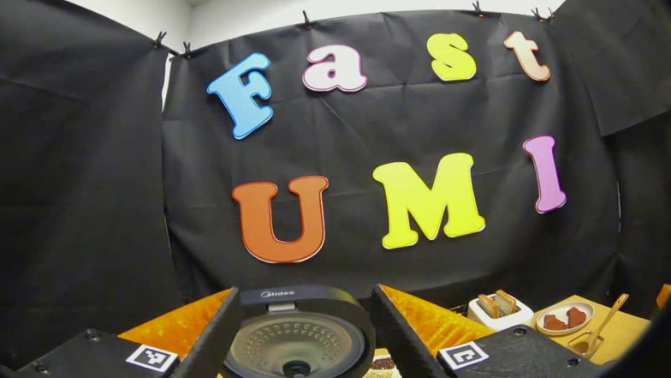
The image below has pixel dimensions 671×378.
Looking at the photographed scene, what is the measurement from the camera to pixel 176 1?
1.384 meters

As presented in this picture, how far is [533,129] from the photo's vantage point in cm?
80.8

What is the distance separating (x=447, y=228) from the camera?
2.704 feet

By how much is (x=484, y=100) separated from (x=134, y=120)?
127.4 cm

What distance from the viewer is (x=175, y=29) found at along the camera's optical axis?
1412mm

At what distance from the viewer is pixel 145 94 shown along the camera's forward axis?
78.3cm

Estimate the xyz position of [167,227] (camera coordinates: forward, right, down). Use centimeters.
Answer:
(82.8, -58.9, 16.6)

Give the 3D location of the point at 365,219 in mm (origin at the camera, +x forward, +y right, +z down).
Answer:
(853, 94, 108)

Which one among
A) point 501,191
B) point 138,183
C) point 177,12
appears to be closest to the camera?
point 138,183

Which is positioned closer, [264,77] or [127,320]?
[127,320]

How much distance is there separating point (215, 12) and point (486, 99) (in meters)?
2.005

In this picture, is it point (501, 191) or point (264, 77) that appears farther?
point (264, 77)

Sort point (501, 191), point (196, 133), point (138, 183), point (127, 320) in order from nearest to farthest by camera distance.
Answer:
1. point (127, 320)
2. point (138, 183)
3. point (501, 191)
4. point (196, 133)

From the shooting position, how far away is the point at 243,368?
27.4 centimetres

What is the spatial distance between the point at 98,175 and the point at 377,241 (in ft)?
2.988

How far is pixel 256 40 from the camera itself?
943 mm

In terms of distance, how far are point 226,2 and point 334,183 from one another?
1.943 metres

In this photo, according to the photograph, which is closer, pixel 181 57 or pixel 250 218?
pixel 250 218

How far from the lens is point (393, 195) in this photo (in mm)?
858

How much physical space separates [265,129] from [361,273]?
63.1 centimetres

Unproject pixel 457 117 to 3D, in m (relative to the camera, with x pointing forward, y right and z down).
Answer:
(0.866, 0.435, -0.274)

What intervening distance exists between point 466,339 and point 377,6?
1354 millimetres

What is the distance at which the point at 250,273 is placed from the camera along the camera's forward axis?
82.8cm
